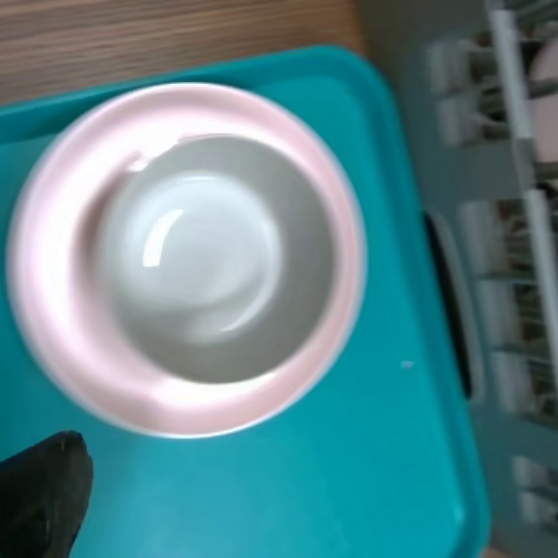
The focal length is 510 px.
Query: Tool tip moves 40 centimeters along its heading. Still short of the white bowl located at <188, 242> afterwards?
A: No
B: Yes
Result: A: No
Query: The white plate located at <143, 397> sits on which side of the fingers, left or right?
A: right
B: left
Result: B: left
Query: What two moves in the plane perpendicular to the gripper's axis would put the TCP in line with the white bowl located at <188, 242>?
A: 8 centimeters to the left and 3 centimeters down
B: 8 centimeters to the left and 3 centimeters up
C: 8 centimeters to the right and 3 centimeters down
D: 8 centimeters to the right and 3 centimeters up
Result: A: 8 centimeters to the left and 3 centimeters down
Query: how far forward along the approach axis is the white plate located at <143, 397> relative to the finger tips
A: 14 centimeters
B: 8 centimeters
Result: A: 14 centimeters
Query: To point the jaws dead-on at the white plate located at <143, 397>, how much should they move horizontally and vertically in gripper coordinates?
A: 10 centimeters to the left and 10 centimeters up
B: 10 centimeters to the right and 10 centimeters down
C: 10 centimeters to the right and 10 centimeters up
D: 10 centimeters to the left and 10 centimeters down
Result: D: 10 centimeters to the left and 10 centimeters down
